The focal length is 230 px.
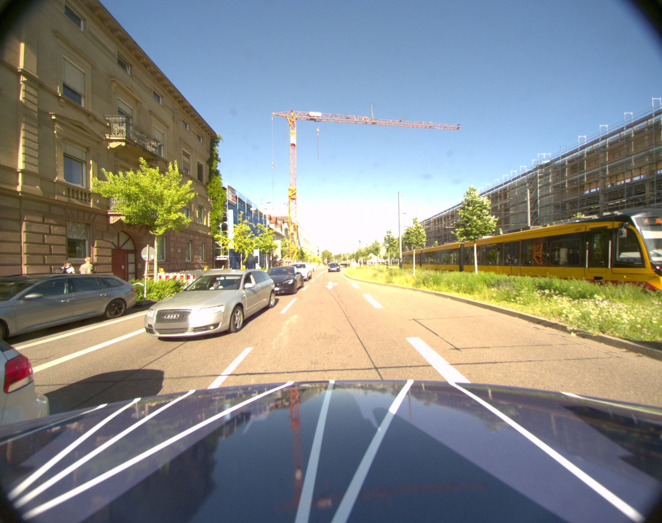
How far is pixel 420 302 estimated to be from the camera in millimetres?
8785

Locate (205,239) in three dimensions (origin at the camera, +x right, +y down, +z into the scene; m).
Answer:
(-12.20, -2.38, 22.33)

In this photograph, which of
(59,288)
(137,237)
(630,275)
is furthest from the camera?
(137,237)

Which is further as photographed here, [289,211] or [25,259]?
[289,211]

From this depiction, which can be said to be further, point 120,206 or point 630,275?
point 120,206

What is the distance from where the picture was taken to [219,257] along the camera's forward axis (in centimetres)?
2405

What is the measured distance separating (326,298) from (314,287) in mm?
4792

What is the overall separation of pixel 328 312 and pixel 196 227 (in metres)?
18.6

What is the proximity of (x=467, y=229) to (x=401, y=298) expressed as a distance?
6246 millimetres

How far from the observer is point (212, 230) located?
2355 cm

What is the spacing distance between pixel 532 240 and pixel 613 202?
3887 centimetres

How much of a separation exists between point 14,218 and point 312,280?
1661 centimetres

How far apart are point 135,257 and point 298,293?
37.5 feet

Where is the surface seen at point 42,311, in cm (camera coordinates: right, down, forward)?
(-685, 113, 549)

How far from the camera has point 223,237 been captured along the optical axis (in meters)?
25.0

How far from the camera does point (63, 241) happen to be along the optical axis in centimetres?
1041

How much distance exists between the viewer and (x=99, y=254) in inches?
476

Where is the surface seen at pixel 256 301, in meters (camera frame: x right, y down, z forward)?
(-2.19, 1.08, 6.73)

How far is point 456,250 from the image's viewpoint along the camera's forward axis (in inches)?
874

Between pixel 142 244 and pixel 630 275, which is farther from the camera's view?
pixel 142 244

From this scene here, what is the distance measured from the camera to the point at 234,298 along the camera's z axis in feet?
19.0

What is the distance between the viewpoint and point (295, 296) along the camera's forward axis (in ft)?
38.8

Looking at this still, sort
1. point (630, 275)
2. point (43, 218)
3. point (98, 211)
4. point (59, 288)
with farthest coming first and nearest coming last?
point (98, 211)
point (43, 218)
point (630, 275)
point (59, 288)
